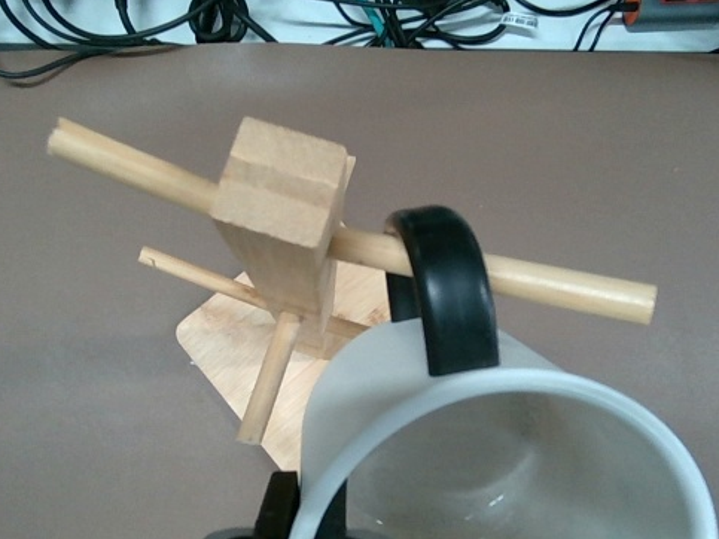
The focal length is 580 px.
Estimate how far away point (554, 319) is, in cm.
47.3
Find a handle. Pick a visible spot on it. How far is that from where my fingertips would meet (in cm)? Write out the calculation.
Where the fingertips would meet: pixel (306, 526), depth ≈ 16.4 cm
Handle: pixel (448, 294), depth ≈ 13.0 cm
Forward = object depth - fingertip depth = 13.0 - 16.4 = -3.4 cm
Right of the fingertips ≈ 3.4 cm
Down from the fingertips ≈ -6.6 cm
Total distance = √(forward² + right² + down²) = √((-3.4)² + 3.4² + (-6.6)²) = 8.2 cm
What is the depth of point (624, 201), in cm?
49.5
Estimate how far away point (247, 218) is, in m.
0.14
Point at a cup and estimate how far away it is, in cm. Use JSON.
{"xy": [489, 454], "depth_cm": 20.0}
